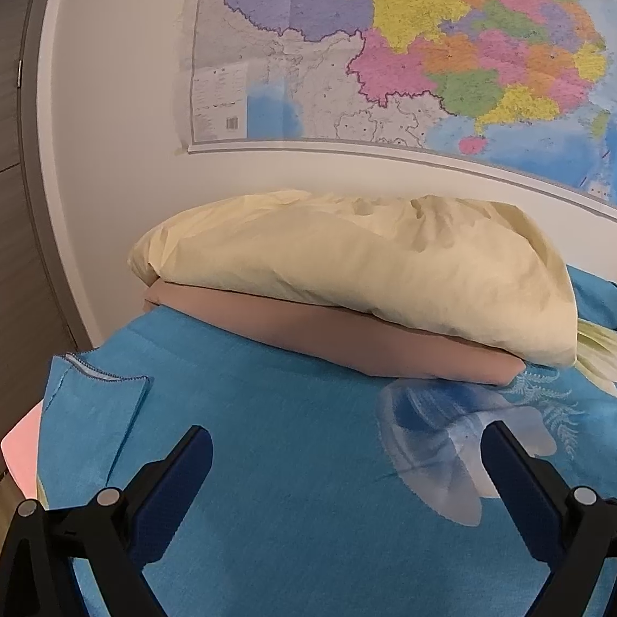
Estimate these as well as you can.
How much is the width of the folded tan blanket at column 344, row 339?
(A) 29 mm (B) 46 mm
(B)
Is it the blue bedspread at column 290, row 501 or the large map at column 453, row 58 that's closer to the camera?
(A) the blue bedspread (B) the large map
(A)
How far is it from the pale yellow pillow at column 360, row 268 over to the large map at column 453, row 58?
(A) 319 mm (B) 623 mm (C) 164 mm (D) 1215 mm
(A)
